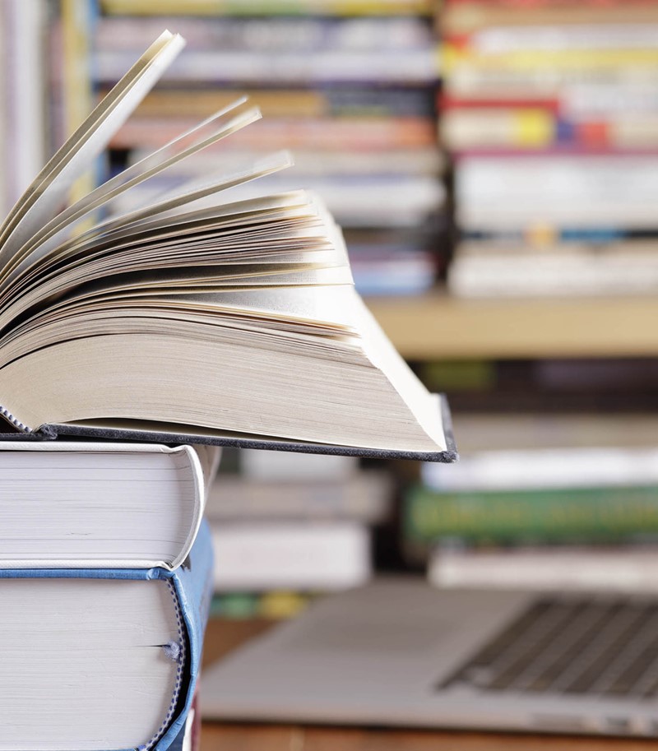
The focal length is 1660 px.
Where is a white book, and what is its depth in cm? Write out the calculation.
Position in the image: (291, 556)
Edges: (215, 556), (368, 554)
Size in the image = √((368 - 215)² + (556 - 554)²) = 153 px
Real size ≈ 10.0 cm
Distance = focal length · real size / size in the image = 1660 · 10.0 / 153 = 108.5 cm
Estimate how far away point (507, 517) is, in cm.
105.7
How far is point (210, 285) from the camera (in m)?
0.642
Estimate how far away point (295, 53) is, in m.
1.046
